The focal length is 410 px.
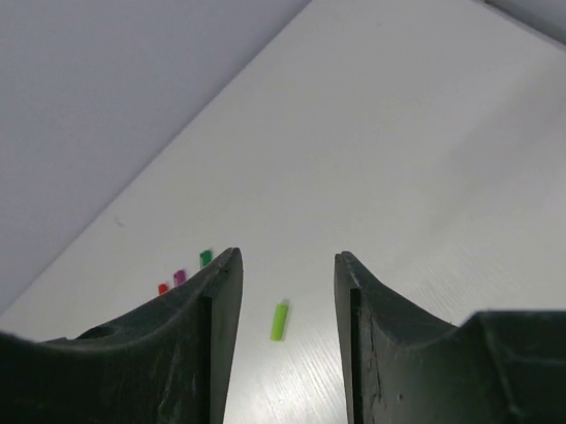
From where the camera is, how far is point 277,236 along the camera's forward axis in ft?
1.70

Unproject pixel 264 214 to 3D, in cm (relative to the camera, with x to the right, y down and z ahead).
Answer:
(-2.3, 0.3, 54.3)

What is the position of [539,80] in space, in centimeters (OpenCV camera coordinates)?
(26.2, -13.4, 39.6)

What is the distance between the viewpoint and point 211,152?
25.72 inches

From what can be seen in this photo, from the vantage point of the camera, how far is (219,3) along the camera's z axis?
592 millimetres

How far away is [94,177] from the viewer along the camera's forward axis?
2.351 ft

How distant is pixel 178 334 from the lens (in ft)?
0.25

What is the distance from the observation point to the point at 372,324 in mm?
85

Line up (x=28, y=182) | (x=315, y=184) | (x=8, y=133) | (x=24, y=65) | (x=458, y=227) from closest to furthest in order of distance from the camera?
(x=458, y=227)
(x=315, y=184)
(x=24, y=65)
(x=8, y=133)
(x=28, y=182)

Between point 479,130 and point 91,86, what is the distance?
0.53m

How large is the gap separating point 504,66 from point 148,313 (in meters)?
0.47

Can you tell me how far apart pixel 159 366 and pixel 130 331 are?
1.1 centimetres

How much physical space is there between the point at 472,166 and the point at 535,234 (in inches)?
3.62

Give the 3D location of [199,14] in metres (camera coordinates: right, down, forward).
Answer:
(-0.121, -0.287, 0.593)

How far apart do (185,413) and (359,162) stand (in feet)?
1.42

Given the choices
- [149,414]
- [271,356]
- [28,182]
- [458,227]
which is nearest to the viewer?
[149,414]

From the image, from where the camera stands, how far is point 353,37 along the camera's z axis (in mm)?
565

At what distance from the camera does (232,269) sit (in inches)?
5.05

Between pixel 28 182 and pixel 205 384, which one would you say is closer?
pixel 205 384

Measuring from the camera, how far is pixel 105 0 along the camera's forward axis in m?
0.53

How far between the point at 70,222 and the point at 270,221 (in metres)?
0.44

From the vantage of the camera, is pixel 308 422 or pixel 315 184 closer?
pixel 308 422
